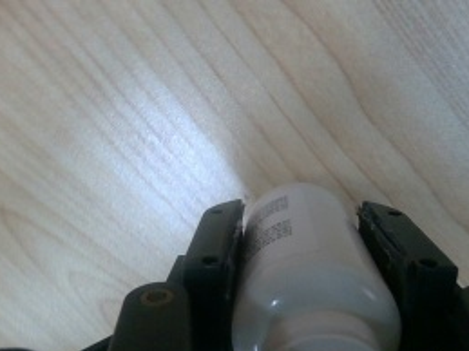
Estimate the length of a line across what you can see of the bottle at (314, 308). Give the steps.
Actual span ≈ 3.0 cm
Edges: (236, 308), (397, 308)
Apparent span = 397 − 236 = 161 px
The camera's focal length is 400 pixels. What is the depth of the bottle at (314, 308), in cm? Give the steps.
Distance = focal length × actual span ÷ apparent span = 400 × 3.0 ÷ 161 = 7.5 cm
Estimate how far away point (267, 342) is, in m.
0.069
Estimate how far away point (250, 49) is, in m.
0.112
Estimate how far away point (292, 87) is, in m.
0.115
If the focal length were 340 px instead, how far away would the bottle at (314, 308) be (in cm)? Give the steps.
Distance = focal length × actual span ÷ apparent span = 340 × 3.0 ÷ 161 = 6.3 cm
